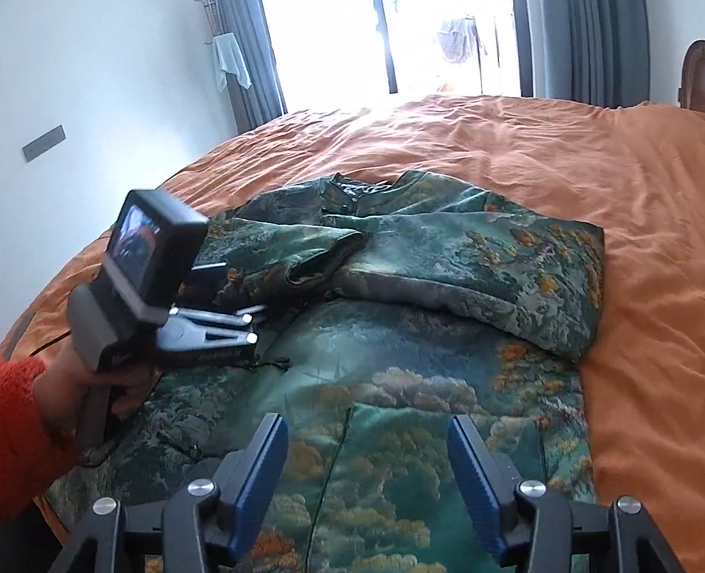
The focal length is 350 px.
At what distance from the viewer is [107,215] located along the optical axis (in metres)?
1.60

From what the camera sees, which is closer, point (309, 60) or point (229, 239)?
point (229, 239)

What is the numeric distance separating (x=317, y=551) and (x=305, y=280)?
0.25 meters

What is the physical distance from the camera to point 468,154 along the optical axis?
68.1cm

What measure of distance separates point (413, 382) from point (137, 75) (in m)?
2.38

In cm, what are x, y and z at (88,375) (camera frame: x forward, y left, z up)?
(16.8, 16.8, -5.0)

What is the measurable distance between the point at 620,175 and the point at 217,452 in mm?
822

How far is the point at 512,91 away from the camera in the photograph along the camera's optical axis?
2166 mm

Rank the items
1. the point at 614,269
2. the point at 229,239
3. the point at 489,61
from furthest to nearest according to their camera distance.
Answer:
the point at 489,61 → the point at 229,239 → the point at 614,269

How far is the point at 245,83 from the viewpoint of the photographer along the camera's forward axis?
2.15 meters

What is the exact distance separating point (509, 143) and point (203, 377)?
0.82 metres

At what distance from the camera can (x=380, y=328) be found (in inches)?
11.71

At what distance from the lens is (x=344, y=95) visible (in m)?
2.58

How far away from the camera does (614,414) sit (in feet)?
0.67

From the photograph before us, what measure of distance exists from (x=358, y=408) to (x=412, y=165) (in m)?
0.55

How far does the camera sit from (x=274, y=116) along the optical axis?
254.9 centimetres

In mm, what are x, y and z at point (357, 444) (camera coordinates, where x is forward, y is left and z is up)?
(207, -3, -101)

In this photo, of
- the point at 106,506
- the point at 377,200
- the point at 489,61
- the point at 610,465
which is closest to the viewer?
the point at 106,506

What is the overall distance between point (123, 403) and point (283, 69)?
3046mm

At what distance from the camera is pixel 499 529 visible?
63 millimetres

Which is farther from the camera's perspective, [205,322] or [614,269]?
[614,269]

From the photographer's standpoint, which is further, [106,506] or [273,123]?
[273,123]

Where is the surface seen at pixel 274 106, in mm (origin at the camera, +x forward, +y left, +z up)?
(2511, 639, 1476)
